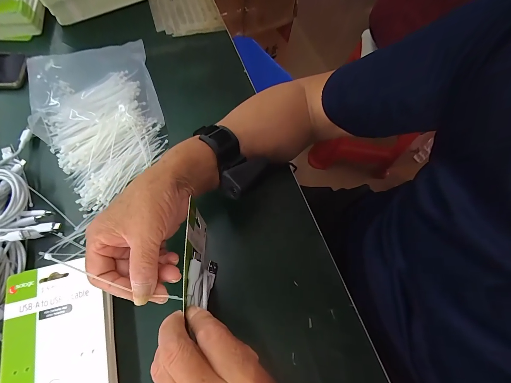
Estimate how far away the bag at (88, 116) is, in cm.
38.3
